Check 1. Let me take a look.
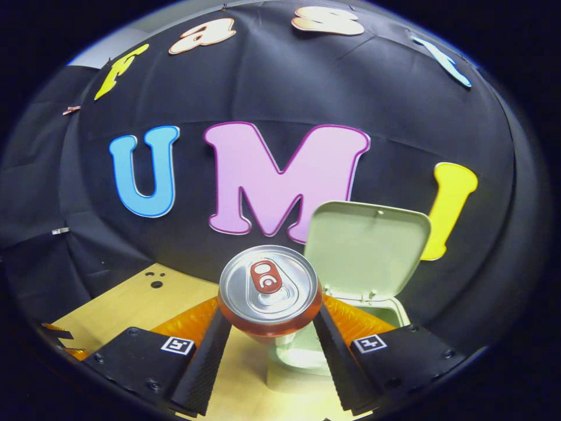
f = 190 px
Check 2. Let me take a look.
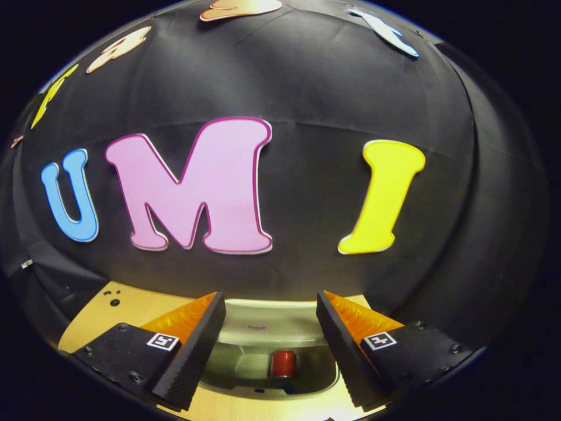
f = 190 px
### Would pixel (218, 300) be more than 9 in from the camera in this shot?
no

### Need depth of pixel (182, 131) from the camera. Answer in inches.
Looks like 10.4 in.

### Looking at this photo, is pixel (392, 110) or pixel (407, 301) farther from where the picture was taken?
Pixel (407, 301) is more distant.

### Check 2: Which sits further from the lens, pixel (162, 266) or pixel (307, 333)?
Pixel (162, 266) is deeper.

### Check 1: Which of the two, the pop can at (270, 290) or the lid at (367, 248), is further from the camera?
The lid.

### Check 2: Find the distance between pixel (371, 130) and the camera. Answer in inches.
About 11.2 in.

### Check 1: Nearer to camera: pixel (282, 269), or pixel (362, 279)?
I'd say pixel (282, 269).

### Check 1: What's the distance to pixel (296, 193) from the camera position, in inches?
Approximately 15.4 in.

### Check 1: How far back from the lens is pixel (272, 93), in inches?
It's roughly 12.4 in from the lens.

